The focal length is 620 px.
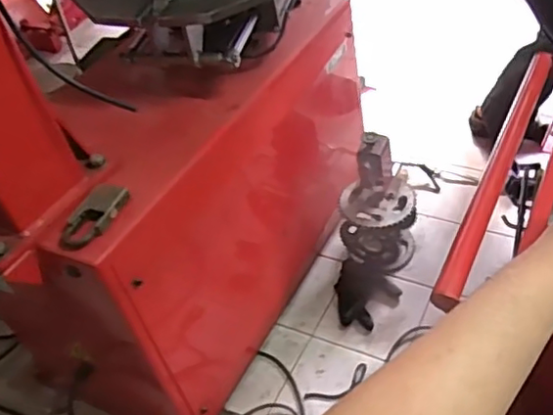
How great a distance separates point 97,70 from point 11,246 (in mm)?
471

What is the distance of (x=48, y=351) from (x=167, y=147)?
0.50m

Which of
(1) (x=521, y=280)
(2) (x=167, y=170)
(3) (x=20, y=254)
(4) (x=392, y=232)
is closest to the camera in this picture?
(1) (x=521, y=280)

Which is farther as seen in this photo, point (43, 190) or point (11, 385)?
point (11, 385)

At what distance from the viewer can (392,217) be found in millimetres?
1336

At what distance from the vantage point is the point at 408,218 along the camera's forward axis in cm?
140.9

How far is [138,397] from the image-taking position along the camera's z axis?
119.6 centimetres

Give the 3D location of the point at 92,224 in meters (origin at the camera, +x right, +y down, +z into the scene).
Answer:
(-0.239, 0.020, 0.876)

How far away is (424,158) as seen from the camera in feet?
5.28

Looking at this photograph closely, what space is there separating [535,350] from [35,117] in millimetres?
703

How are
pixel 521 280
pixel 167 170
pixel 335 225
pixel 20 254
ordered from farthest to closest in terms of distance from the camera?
1. pixel 335 225
2. pixel 167 170
3. pixel 20 254
4. pixel 521 280

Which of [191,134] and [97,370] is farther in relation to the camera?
[97,370]

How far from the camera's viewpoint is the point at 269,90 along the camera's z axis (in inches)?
43.21

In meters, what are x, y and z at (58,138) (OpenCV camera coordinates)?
(-0.295, -0.098, 0.909)

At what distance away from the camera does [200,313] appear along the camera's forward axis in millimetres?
1458

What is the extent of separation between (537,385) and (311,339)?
46.8cm

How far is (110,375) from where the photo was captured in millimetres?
1175

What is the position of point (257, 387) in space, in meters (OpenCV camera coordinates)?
(-0.031, 0.354, 1.278)

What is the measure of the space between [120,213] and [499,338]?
24.60 inches

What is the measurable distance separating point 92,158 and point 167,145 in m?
0.12

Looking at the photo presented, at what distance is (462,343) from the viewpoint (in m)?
0.38

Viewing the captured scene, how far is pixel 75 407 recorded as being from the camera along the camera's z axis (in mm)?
1193

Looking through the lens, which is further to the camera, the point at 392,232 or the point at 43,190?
the point at 392,232
